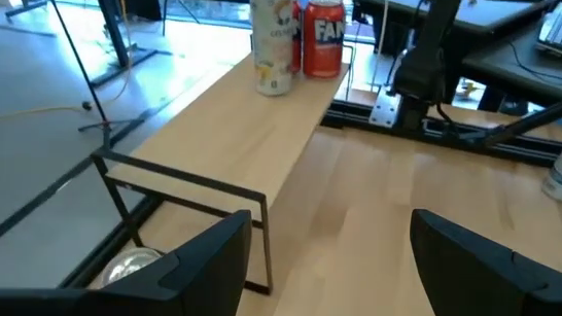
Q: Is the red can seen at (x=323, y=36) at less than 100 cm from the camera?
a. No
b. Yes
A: b
